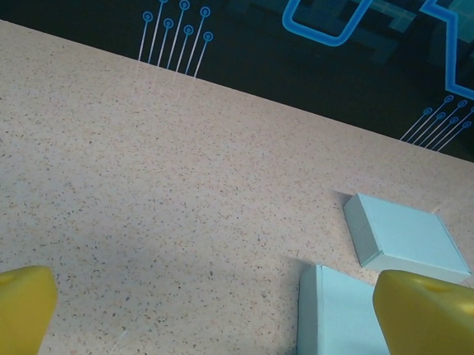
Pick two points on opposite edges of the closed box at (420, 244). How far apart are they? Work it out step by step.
Real size ≈ 16.2 cm
Edges: (348, 227), (461, 255)
Size in the image = √((461 − 348)² + (255 − 227)²) = 116 px
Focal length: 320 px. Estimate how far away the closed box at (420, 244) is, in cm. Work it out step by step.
Depth = focal length × real size / size in the image = 320 × 16.2 / 116 = 44.7 cm
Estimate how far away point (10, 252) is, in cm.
30.4
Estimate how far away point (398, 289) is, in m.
0.082
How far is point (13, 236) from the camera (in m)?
0.315
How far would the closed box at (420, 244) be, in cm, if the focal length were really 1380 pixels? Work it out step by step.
Depth = focal length × real size / size in the image = 1380 × 16.2 / 116 = 192.7 cm
